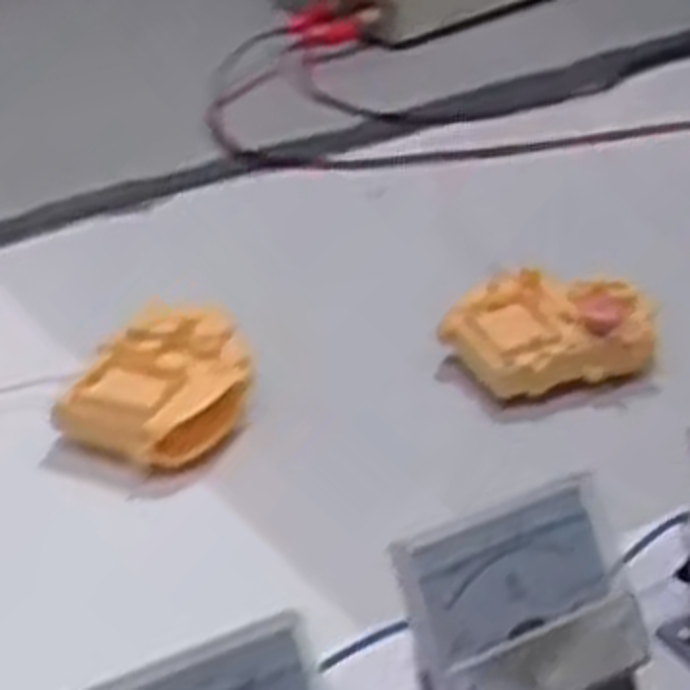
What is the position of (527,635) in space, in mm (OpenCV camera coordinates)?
(49, 77, 408)

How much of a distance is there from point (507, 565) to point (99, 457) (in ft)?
1.059

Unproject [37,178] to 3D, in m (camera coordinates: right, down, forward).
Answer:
(-0.210, -0.113, 1.082)

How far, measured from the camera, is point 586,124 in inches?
41.49

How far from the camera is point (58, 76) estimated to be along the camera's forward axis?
41.10 inches

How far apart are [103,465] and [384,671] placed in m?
0.278

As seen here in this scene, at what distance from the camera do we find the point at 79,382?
699mm

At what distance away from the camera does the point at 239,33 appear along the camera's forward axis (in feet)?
4.307

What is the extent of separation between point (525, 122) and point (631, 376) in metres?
0.339

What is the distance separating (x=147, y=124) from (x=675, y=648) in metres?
0.655

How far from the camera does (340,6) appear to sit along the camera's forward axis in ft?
3.848

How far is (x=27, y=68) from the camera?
1.046 meters

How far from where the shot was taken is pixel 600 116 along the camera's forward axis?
1.065 m

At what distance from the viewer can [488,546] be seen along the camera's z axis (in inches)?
16.02

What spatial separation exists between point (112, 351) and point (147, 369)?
0.081 feet

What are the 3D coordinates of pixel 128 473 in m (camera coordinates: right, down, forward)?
(-0.096, 0.057, 0.689)

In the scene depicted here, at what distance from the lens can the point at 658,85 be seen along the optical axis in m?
1.138
